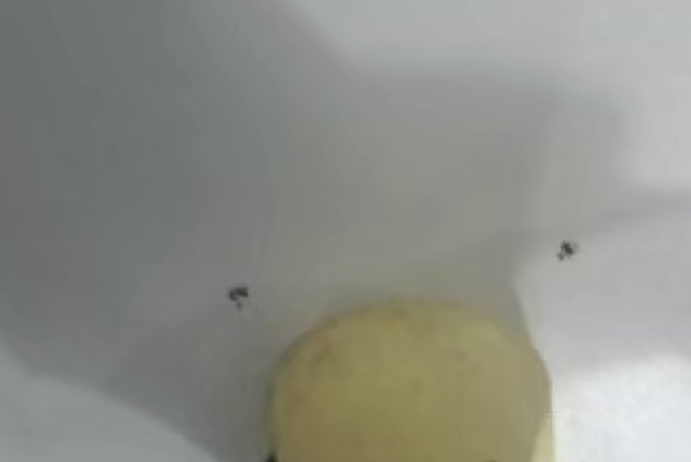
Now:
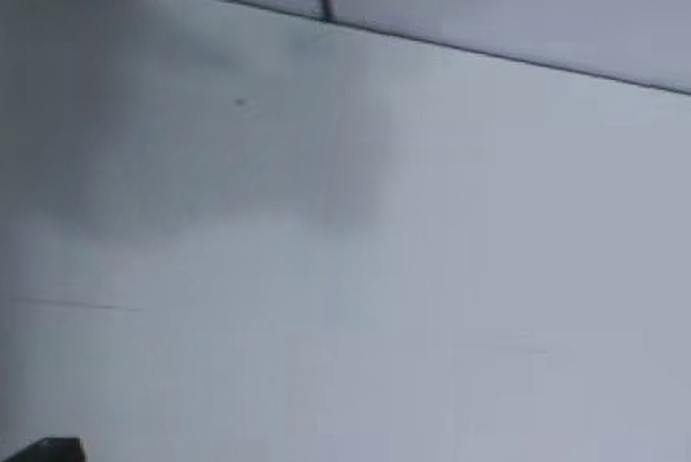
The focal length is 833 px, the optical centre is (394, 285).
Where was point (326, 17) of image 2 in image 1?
out of view
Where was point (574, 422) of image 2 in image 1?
out of view
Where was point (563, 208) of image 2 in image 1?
out of view
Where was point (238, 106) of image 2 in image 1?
out of view
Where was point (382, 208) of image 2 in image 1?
out of view
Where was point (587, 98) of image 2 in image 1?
out of view
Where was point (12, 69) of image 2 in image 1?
out of view
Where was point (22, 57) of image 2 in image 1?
out of view
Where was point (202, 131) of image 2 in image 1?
out of view
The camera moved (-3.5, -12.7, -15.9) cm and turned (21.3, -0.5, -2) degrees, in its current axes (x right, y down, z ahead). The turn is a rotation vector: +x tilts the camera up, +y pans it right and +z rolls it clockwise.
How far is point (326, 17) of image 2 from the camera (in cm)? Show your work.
Match in image 1: out of view, so can't triangulate
Estimated depth ≈ 30.9 cm
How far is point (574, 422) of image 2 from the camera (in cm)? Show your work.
Match in image 1: out of view, so can't triangulate
Estimated depth ≈ 29.1 cm
